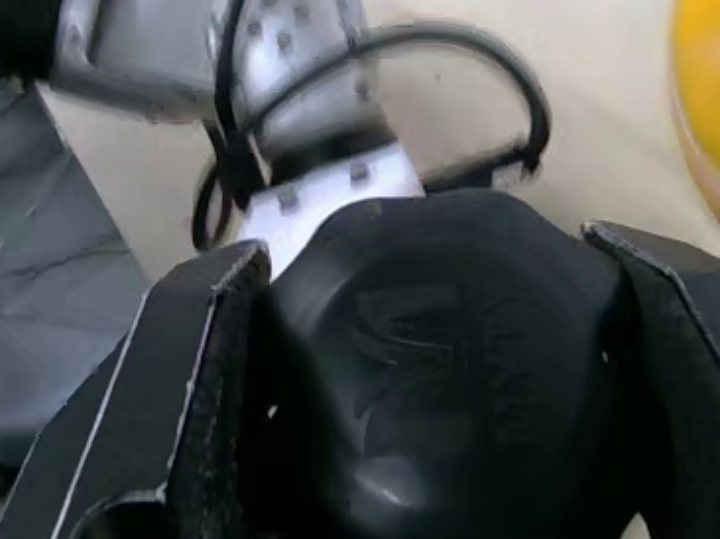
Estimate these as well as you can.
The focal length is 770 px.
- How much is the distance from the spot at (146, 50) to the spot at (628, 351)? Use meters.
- The distance is about 0.23 meters.
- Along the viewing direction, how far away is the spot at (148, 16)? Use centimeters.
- The spot at (148, 16) sits about 27 centimeters away.
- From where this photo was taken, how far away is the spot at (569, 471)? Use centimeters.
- The spot at (569, 471) sits about 7 centimeters away.
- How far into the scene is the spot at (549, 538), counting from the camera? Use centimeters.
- 7 centimeters.
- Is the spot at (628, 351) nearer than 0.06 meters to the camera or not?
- No
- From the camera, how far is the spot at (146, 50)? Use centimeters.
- 27 centimeters from the camera.
